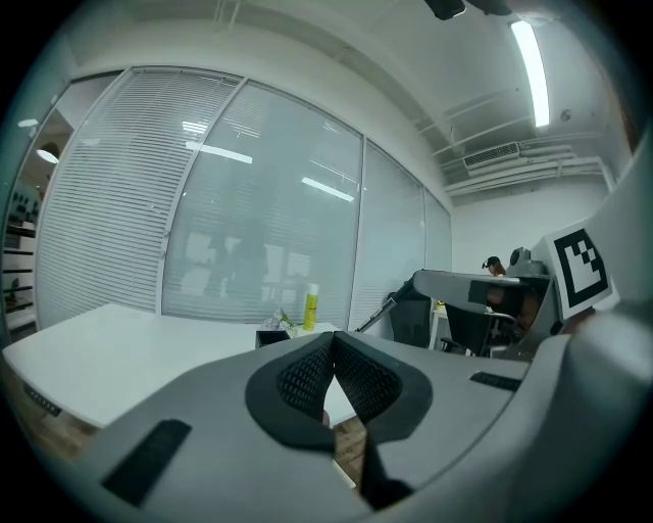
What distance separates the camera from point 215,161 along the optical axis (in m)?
0.599

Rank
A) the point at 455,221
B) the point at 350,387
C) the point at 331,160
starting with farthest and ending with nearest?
the point at 455,221 → the point at 331,160 → the point at 350,387

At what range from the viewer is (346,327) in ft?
3.283

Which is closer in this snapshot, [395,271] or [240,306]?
[240,306]

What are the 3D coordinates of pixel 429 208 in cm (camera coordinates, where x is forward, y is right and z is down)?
(169.5, 127.9, -63.6)

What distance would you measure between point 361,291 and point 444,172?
2899mm

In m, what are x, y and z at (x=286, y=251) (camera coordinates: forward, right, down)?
(0.803, -0.222, -0.039)

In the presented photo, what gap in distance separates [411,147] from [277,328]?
2.393m

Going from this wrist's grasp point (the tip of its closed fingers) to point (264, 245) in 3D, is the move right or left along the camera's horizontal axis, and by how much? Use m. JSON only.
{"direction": "left", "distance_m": 0.327}

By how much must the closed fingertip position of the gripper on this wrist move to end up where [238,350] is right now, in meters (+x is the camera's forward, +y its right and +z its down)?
(0.327, -0.314, 0.260)

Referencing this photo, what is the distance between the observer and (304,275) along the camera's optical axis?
85.6cm

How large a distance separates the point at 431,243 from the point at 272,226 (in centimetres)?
178.7

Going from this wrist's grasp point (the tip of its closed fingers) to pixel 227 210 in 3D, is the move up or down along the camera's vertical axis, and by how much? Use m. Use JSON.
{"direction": "up", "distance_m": 0.285}

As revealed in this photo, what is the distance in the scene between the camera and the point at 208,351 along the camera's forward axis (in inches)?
14.74

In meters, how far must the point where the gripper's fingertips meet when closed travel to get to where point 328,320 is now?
0.884

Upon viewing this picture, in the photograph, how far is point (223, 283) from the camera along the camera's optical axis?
0.639m

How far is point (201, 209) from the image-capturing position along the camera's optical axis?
582mm

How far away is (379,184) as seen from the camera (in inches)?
47.37

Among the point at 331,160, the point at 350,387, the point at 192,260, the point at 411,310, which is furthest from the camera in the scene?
the point at 411,310

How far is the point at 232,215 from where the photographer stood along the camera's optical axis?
659mm

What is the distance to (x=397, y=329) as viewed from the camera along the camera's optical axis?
1117mm

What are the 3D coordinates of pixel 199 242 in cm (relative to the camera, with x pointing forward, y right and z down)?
(58.2, -58.5, -7.5)

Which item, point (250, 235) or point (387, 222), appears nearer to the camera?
point (250, 235)

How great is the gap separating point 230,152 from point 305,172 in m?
0.441

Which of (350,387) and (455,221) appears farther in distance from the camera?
(455,221)

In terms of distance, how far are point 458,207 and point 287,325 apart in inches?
123.96

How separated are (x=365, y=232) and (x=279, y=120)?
38.17 inches
